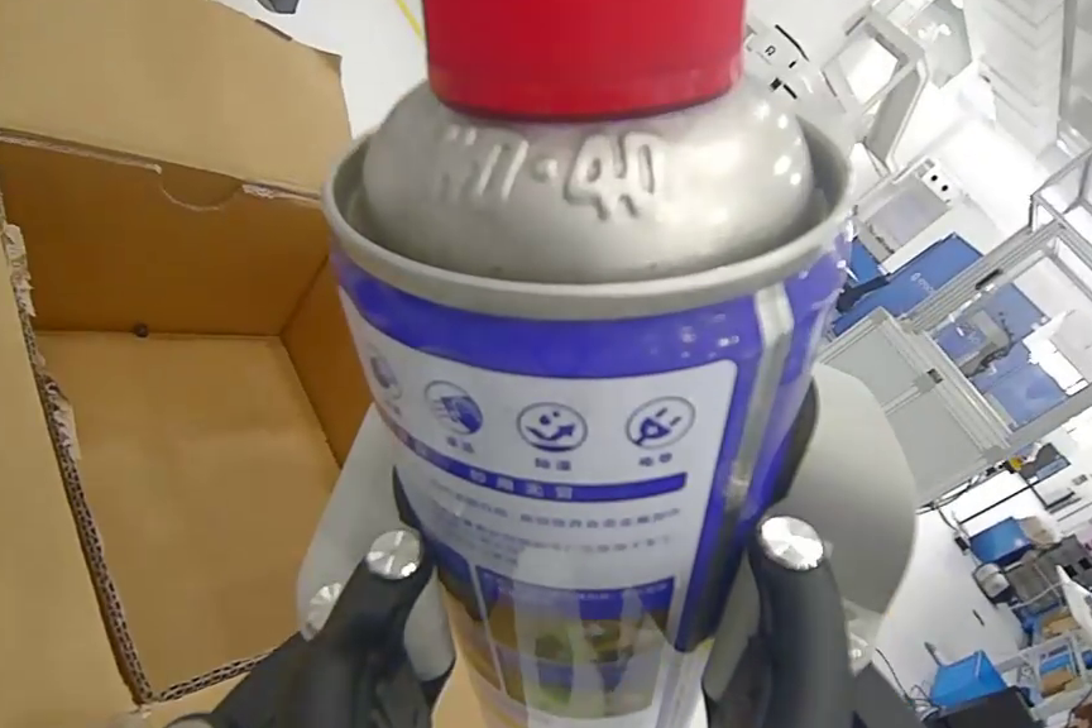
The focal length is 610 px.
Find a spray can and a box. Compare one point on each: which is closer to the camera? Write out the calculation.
Spray can: pixel (588, 234), depth ≈ 5.6 cm
Box: pixel (4, 582), depth ≈ 18.9 cm
Comparison: 5.6 < 18.9
Closer to the camera: spray can
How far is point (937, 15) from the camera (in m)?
5.33
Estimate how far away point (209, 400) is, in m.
0.45
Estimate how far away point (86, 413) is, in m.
0.39
